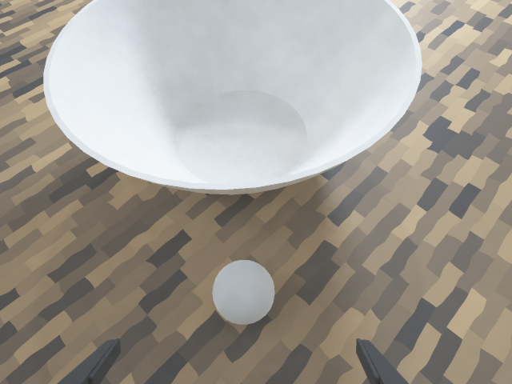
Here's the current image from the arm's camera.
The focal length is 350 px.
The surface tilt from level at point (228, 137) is 0°.
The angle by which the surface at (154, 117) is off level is 55°.
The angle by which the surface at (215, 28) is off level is 56°.
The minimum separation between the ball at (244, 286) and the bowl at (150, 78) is 1.7 inches.
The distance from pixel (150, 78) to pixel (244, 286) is 8.3 inches.
